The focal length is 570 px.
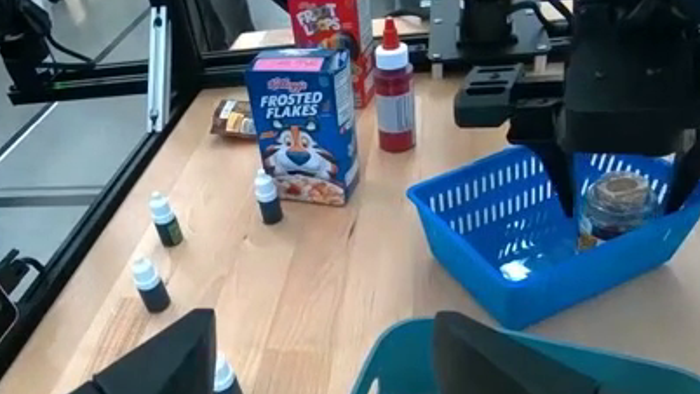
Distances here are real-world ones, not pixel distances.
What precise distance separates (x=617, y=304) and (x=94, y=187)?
2.154 metres

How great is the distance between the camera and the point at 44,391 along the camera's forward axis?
35.2 cm

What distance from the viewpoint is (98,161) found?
234.9 centimetres

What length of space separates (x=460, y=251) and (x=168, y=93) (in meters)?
0.439

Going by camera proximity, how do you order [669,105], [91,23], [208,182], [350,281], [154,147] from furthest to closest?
1. [91,23]
2. [154,147]
3. [208,182]
4. [350,281]
5. [669,105]

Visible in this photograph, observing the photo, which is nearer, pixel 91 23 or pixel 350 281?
pixel 350 281

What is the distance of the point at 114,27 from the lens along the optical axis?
10.777ft

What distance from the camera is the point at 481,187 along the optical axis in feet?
1.354

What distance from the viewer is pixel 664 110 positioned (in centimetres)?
26.5

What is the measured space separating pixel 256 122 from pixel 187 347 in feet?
1.290

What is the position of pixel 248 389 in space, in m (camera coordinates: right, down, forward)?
(-0.064, 0.120, 0.340)

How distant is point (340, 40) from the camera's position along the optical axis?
0.590 meters

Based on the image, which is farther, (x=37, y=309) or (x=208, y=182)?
(x=208, y=182)

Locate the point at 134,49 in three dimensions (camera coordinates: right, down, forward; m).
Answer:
(-1.231, -0.840, 3.165)

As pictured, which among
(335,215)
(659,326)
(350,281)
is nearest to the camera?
(659,326)

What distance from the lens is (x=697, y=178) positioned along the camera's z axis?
13.57 inches

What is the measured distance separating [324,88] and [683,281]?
0.884 ft

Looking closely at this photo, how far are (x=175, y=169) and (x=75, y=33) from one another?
3234 millimetres

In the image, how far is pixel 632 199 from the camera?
0.363m

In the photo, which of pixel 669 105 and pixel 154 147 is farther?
pixel 154 147

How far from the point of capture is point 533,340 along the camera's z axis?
0.927 ft

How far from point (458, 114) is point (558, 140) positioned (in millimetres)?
58

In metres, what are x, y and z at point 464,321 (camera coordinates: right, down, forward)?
(0.020, 0.022, 0.101)
